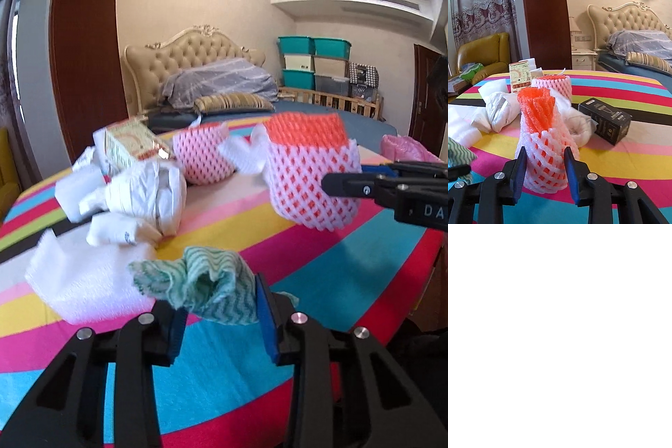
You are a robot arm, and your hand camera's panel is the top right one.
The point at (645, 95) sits 32.7 centimetres from the camera.
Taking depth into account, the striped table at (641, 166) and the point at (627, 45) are 162.9 centimetres apart.
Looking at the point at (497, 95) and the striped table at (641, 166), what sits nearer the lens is the striped table at (641, 166).
